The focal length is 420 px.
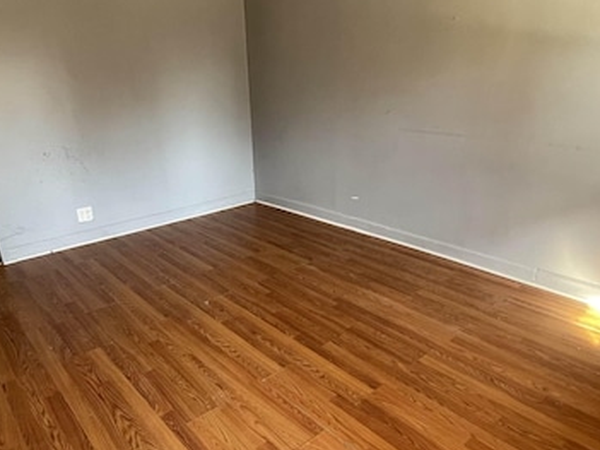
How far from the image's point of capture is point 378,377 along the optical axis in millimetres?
1924

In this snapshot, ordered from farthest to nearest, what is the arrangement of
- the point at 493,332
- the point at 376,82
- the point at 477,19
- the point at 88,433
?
1. the point at 376,82
2. the point at 477,19
3. the point at 493,332
4. the point at 88,433

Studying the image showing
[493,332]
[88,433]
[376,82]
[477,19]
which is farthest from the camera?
[376,82]

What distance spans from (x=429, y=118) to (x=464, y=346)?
1585 millimetres

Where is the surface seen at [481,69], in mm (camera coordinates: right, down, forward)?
(1066, -921, 2740)

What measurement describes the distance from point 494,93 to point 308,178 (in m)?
1.72

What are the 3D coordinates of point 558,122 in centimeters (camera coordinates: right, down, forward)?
(139, -55, 252)

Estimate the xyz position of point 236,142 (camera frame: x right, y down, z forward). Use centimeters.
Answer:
(-68, -82, 437)

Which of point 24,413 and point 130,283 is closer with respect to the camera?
point 24,413

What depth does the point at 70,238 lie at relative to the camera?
3.41 m

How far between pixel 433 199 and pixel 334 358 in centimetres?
157

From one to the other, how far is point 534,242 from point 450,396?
1.34 m

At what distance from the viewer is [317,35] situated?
355 centimetres

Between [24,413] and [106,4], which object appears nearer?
[24,413]

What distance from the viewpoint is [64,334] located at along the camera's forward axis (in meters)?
2.21

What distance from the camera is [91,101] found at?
3.33 metres

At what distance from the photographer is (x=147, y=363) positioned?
1983 mm

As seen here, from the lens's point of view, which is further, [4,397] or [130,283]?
[130,283]

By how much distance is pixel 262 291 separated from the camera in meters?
2.70

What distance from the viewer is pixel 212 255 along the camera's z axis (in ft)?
10.7

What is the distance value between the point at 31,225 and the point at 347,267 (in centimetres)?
249

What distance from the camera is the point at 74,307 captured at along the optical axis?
2.49 meters

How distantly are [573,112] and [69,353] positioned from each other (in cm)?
295
